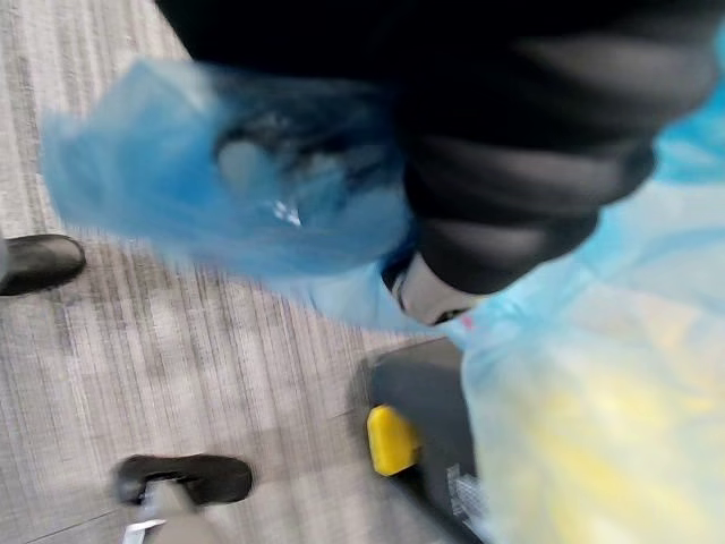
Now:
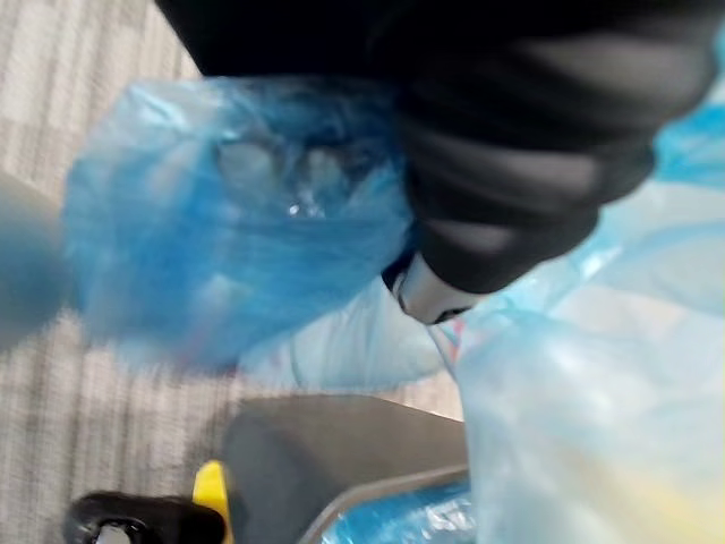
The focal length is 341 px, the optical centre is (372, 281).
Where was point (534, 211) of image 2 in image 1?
on the gripper
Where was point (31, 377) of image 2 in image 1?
[234, 377]
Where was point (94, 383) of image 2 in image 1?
[275, 372]
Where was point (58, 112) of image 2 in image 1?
hidden
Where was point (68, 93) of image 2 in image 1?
hidden
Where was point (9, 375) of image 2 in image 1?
[220, 379]
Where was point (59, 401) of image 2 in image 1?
[257, 390]
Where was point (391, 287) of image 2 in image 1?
on the gripper
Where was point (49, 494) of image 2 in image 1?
[268, 456]
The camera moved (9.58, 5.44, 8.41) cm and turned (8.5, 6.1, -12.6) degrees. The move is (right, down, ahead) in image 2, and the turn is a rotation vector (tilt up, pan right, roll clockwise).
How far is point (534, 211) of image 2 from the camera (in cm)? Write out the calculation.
Match in image 1: it moves with the camera, so can't triangulate
Depth ≈ 6.0 cm
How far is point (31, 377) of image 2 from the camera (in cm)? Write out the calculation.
Match in image 1: (234, 377)
Lens distortion: small
Corrected for the turn = (234, 377) rotated by (-8.5, -6.1, 12.6) degrees = (156, 400)
Parallax in x = 156 − 31 = 125 px
Pixels from centre = 156 − 372 = -216 px
Depth = (focal length × move right − pixels from centre × move ahead) ÷ parallax = (341 × 9.58 − (-216) × 8.41) ÷ 125 = (3266.78 − (-1816.56)) ÷ 125 = 5083.34 ÷ 125 = 40.7 cm
